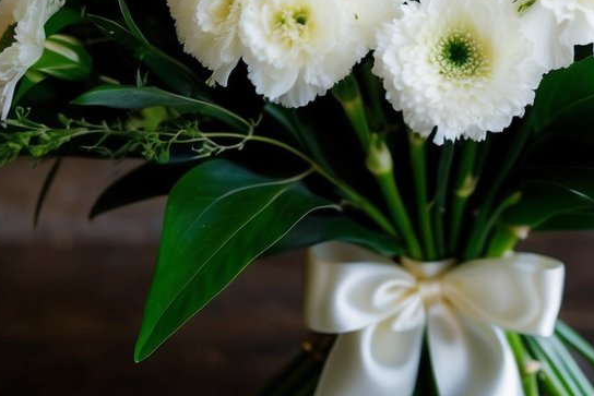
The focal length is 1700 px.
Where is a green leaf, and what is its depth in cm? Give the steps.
Pixel: (213, 239)
Opposite edges: (137, 359), (266, 181)
Apparent size = sqrt((266 - 137)^2 + (359 - 181)^2) = 220 px
True size: about 6.4 cm
Depth = focal length * true size / apparent size = 1700 * 6.4 / 220 = 49.5 cm
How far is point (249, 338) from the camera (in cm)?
72.5
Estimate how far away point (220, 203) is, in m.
0.498
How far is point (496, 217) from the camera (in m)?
0.544
